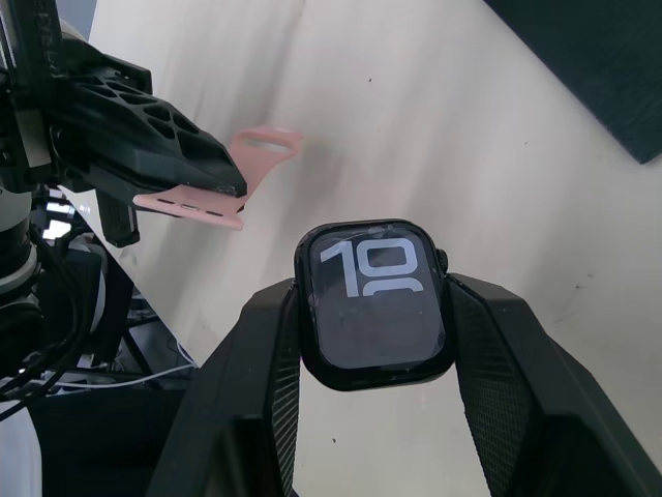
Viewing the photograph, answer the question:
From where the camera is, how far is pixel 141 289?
0.37 m

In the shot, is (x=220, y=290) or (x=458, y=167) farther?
(x=220, y=290)

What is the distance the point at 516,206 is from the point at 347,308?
0.09 meters

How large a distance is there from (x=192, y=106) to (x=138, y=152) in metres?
0.24

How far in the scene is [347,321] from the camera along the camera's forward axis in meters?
0.09

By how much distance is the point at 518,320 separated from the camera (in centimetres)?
7.2

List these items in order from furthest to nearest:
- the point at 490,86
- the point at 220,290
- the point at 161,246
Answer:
the point at 161,246 → the point at 220,290 → the point at 490,86

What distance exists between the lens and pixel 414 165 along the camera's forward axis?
18.1 centimetres

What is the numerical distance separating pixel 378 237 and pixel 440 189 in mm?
82

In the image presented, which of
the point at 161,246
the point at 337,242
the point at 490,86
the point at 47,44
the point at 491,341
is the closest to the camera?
the point at 491,341

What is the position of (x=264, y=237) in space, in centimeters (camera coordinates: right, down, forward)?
(-4.0, -0.5, 24.8)

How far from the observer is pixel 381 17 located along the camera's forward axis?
20.6 cm

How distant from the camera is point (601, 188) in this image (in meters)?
0.13

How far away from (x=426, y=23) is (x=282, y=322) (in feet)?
0.55

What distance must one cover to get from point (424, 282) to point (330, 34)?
0.19 m

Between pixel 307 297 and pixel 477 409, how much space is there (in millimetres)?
42

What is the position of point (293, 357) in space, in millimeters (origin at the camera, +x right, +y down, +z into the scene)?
(-7, 22, 80)

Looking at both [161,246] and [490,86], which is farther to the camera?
[161,246]

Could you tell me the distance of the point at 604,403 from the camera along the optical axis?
61 mm

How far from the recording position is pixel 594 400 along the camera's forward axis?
0.06 meters

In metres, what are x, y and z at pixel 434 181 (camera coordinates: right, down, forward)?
(0.044, -0.027, 0.173)

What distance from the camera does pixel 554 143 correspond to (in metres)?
0.14

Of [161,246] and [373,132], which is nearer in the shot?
[373,132]
